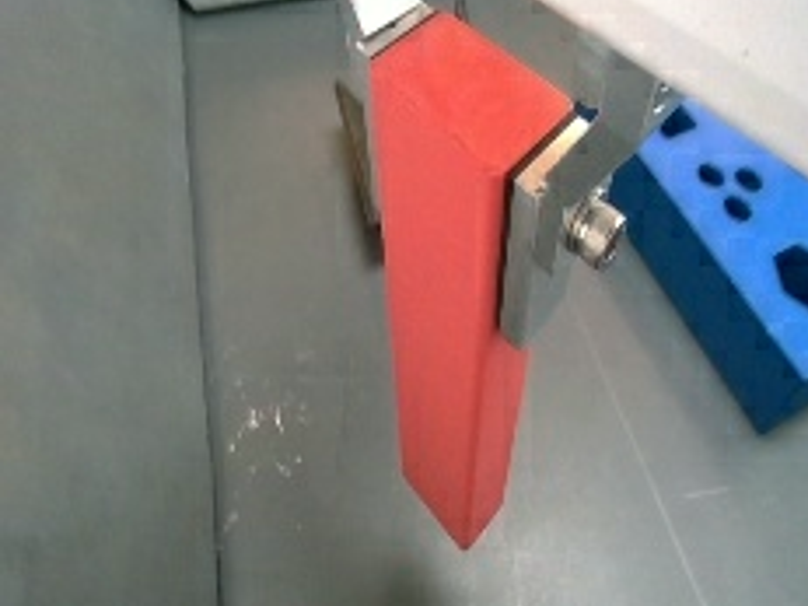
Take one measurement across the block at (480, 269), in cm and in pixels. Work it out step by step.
Physical span ≈ 14.7 cm
Endpoints: (465, 24), (496, 514)
Span in the image = √((496 − 465)² + (514 − 24)²) = 491 px
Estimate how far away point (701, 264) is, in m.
0.354
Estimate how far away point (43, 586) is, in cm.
22.4
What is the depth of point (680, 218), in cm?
36.2
